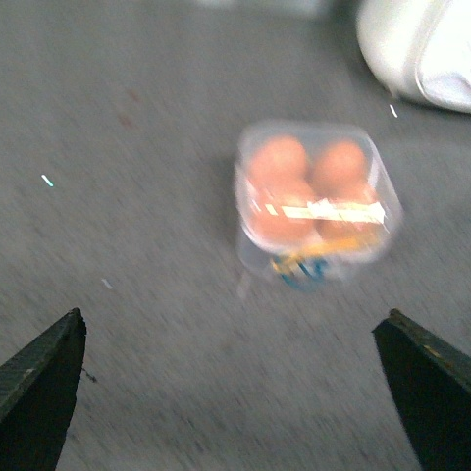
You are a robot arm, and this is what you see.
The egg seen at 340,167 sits 271 millimeters from the camera.
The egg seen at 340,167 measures 43 millimeters across.
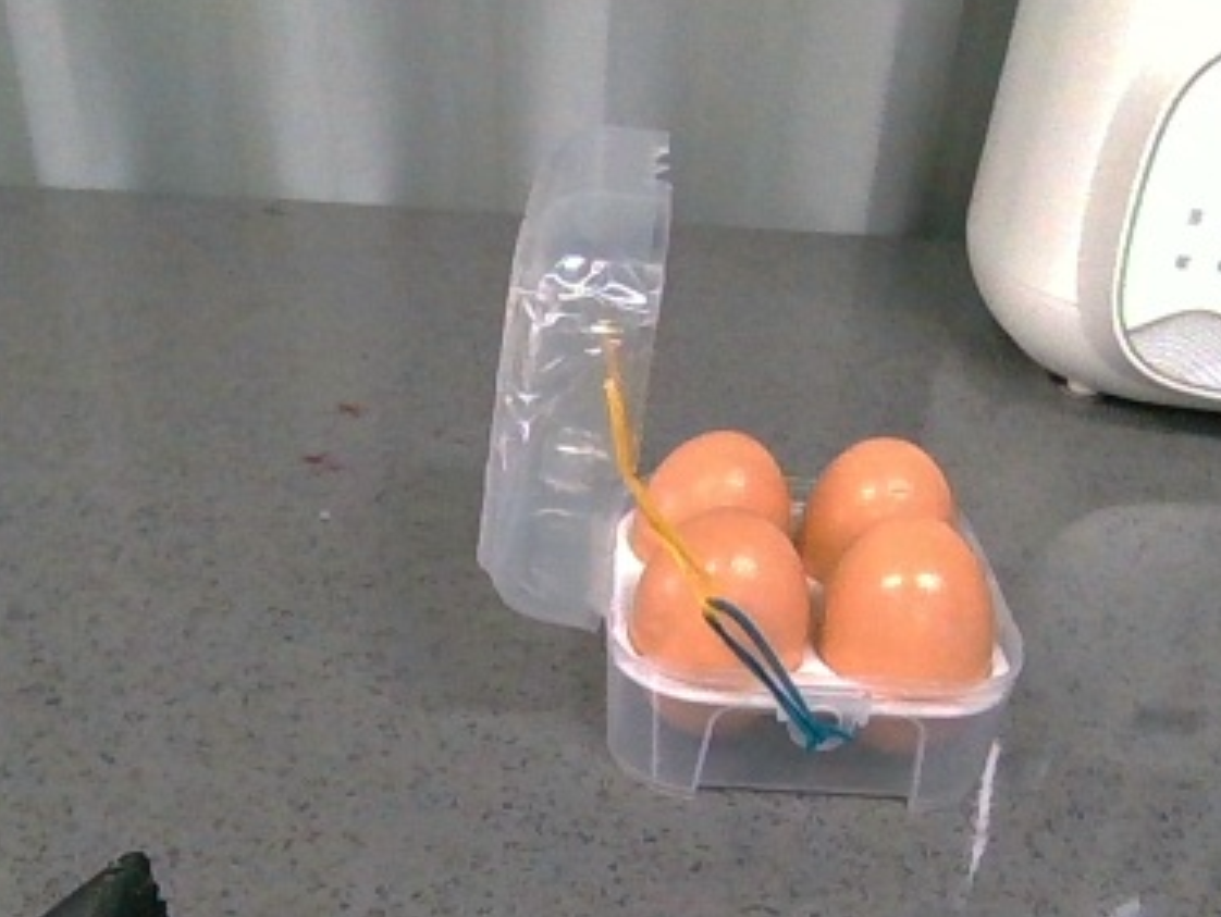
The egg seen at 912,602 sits 301 millimeters from the camera.
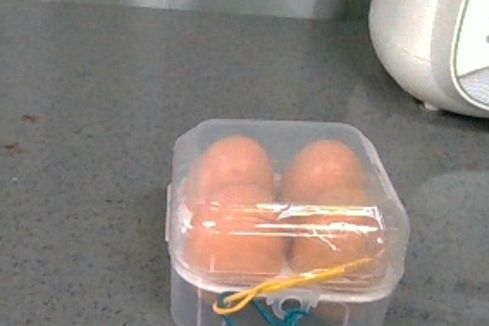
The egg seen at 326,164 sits 309 millimeters from the camera.
